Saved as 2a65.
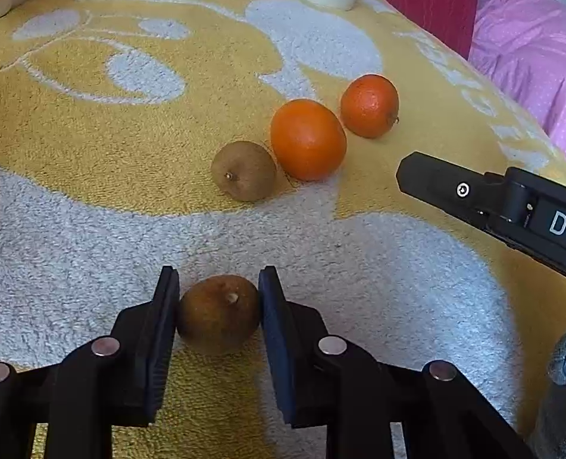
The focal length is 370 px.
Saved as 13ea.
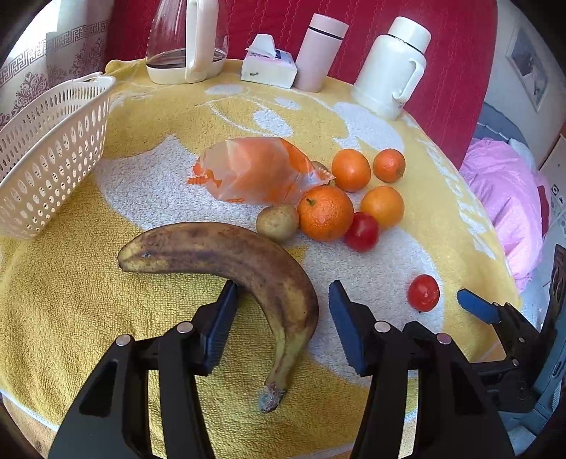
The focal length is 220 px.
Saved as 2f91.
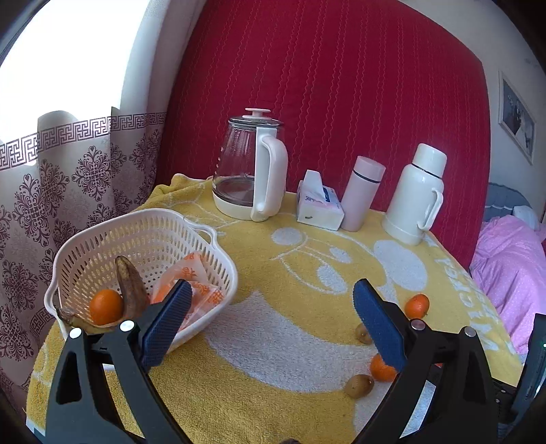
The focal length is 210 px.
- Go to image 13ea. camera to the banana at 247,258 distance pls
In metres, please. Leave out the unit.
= 0.108
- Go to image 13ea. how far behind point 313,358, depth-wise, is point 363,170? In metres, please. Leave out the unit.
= 0.070
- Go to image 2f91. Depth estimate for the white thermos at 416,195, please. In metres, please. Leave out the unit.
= 0.403
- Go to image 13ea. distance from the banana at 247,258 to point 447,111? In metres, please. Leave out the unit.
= 1.157
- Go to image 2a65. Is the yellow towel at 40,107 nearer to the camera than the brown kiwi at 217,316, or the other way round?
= brown kiwi
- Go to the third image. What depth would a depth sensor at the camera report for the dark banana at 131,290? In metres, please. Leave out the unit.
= 0.170
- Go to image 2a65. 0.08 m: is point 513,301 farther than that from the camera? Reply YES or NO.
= YES
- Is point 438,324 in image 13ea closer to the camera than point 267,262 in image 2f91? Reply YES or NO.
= YES
